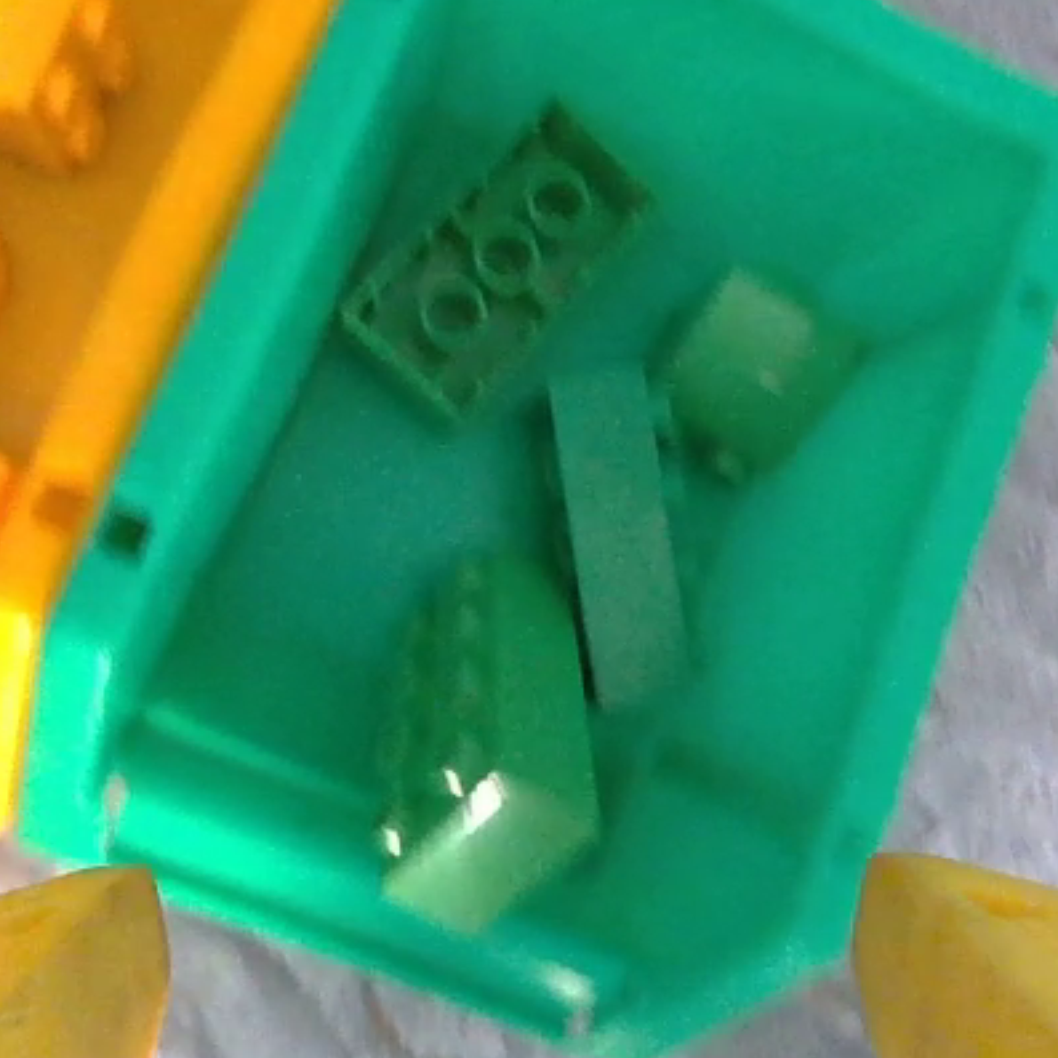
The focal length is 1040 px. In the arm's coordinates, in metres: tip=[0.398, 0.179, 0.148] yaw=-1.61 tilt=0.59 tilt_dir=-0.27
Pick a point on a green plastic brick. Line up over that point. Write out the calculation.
Green plastic brick: at (755, 369)
Where the gripper would land: (449, 810)
Error right in the picture ≈ 0.066 m
Error up in the picture ≈ 0.079 m
Picture right, in the arm's axes = (cos(yaw), sin(yaw)) = (cos(-1.61), sin(-1.61)) = (-0.039, -0.999)
Picture up, in the arm's axes = (-sin(yaw), cos(yaw)) = (0.999, -0.039)
Move = error right * picture right + error up * picture up = 0.066 * (-0.039, -0.999) + 0.079 * (0.999, -0.039) = (0.076, -0.069) m
New position = tip + move = (0.398, 0.179) + (0.076, -0.069) = (0.474, 0.110) m
Distance to move = sqrt(0.076^2 + (-0.069)^2) = 0.103 m
Lined up before the move (within 0.02 m)? 0.103 >= 0.02, so no
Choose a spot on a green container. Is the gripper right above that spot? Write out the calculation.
Green container: at (814, 142)
Where the gripper would land: (449, 810)
Error right in the picture ≈ 0.068 m
Error up in the picture ≈ 0.113 m
Picture right, in the arm's axes = (cos(yaw), sin(yaw)) = (cos(-1.61), sin(-1.61)) = (-0.039, -0.999)
Picture up, in the arm's axes = (-sin(yaw), cos(yaw)) = (0.999, -0.039)
Move = error right * picture right + error up * picture up = 0.068 * (-0.039, -0.999) + 0.113 * (0.999, -0.039) = (0.110, -0.072) m
New position = tip + move = (0.398, 0.179) + (0.110, -0.072) = (0.508, 0.107) m
Distance to move = sqrt(0.110^2 + (-0.072)^2) = 0.131 m
Lined up (within 0.02 m)? 0.131 >= 0.02, so no
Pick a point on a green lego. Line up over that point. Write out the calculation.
Green lego: at (454, 310)
Where the gripper would land: (449, 810)
Error right in the picture ≈ 0.006 m
Error up in the picture ≈ 0.091 m
Picture right, in the arm's axes = (cos(yaw), sin(yaw)) = (cos(-1.61), sin(-1.61)) = (-0.039, -0.999)
Picture up, in the arm's axes = (-sin(yaw), cos(yaw)) = (0.999, -0.039)
Move = error right * picture right + error up * picture up = 0.006 * (-0.039, -0.999) + 0.091 * (0.999, -0.039) = (0.091, -0.010) m
New position = tip + move = (0.398, 0.179) + (0.091, -0.010) = (0.489, 0.169) m
Distance to move = sqrt(0.091^2 + (-0.010)^2) = 0.092 m
Lined up before the move (within 0.02 m)? 0.092 >= 0.02, so no
